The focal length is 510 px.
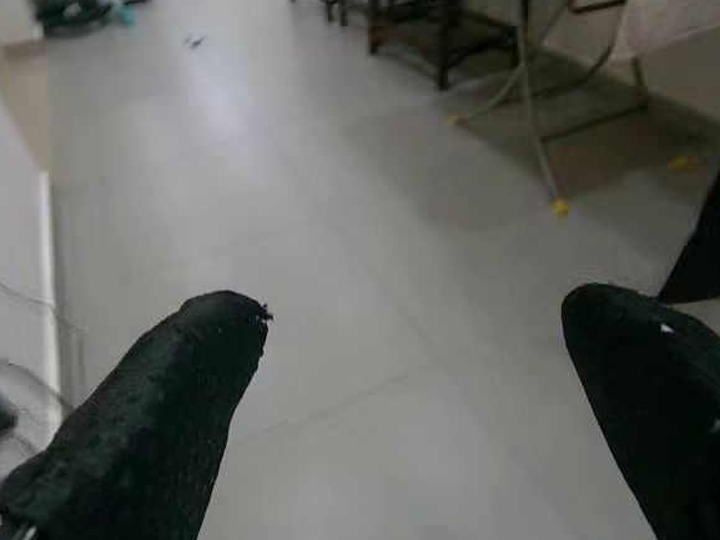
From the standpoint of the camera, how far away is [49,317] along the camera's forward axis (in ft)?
3.273

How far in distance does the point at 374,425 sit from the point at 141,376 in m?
0.863

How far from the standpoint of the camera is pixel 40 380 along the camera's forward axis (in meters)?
0.852

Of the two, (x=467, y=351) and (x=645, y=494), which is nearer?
(x=645, y=494)

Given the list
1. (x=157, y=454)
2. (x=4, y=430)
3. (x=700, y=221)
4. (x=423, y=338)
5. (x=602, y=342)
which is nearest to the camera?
(x=157, y=454)

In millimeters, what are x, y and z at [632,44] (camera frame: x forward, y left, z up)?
(910, -498, 413)

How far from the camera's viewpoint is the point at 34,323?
92.1cm

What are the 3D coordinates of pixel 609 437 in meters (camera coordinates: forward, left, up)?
(0.087, -0.043, -0.029)

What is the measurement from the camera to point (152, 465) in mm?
62

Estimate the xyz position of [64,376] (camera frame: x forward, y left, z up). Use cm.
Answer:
(94.9, 54.3, -19.5)

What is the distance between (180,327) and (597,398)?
0.072 meters

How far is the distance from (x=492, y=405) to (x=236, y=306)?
879 mm

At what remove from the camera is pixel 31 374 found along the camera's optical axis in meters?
0.831

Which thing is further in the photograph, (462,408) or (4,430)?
(462,408)

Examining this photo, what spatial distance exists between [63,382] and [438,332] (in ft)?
2.315

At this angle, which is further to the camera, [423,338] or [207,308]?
[423,338]

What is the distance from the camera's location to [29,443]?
0.729m

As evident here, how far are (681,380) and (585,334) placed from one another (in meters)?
0.026

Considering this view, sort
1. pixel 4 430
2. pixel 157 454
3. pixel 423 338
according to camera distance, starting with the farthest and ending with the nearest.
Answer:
1. pixel 423 338
2. pixel 4 430
3. pixel 157 454

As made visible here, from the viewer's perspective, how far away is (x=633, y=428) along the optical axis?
7.7cm

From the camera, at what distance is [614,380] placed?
83 millimetres

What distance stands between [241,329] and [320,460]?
82.5cm

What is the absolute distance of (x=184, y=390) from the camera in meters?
0.070
